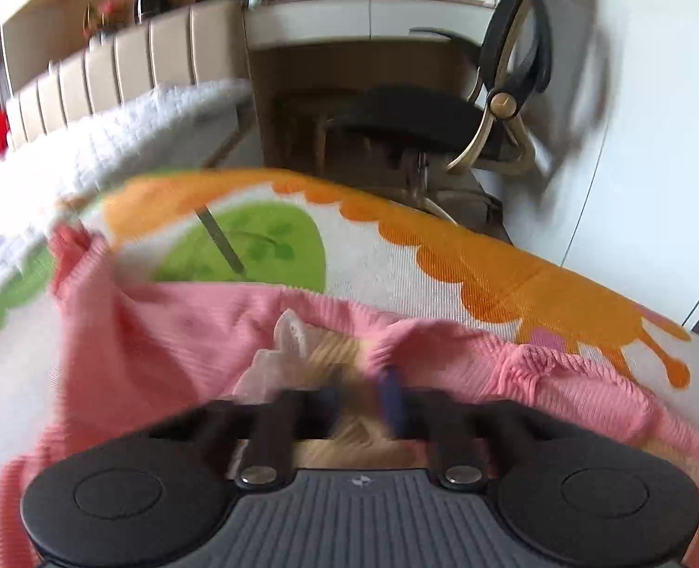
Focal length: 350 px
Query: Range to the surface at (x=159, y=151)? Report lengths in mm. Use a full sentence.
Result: The surface at (x=159, y=151) is at a depth of 604 mm.
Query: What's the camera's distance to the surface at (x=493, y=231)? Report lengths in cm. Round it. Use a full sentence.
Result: The surface at (x=493, y=231) appears at a camera distance of 112 cm.
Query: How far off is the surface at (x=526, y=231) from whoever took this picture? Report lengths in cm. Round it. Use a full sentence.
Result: The distance from the camera to the surface at (x=526, y=231) is 93 cm.
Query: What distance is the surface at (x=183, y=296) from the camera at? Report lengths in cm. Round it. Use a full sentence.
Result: Looking through the camera, the surface at (x=183, y=296) is about 20 cm away.
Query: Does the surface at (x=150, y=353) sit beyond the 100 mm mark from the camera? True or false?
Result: true
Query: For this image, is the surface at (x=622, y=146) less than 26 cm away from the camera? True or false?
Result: false
